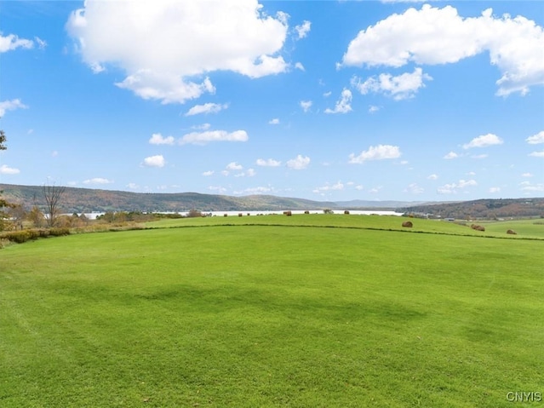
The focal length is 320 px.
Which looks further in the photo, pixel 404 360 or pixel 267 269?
pixel 267 269

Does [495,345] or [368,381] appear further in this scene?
[495,345]

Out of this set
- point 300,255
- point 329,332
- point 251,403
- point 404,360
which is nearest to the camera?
point 251,403

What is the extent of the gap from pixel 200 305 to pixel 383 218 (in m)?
46.6

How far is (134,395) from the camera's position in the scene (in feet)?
20.2

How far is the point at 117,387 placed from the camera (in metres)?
6.41

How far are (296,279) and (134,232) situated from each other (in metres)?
30.1

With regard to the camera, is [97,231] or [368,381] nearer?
[368,381]

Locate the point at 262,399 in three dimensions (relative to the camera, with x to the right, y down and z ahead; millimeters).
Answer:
(-178, 3723, 6065)

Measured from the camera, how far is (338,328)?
9.04 m

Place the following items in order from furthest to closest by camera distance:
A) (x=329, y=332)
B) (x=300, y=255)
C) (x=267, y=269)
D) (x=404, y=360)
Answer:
(x=300, y=255), (x=267, y=269), (x=329, y=332), (x=404, y=360)

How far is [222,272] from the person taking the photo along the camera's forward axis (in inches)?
586

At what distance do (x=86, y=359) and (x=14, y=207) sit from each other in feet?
43.0

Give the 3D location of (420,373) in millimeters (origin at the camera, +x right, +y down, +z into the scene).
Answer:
(3228, 3701, 6940)

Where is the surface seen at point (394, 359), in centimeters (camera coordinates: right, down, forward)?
(285, 364, 741)

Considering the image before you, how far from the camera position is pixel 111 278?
546 inches

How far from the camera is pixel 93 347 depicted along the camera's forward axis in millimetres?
7872

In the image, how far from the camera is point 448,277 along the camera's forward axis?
15.1m

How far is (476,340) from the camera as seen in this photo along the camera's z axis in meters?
8.56

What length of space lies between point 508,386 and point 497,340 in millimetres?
2263

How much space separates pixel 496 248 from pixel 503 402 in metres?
21.4

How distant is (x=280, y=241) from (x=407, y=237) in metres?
12.5

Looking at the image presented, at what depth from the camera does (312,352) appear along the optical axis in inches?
305
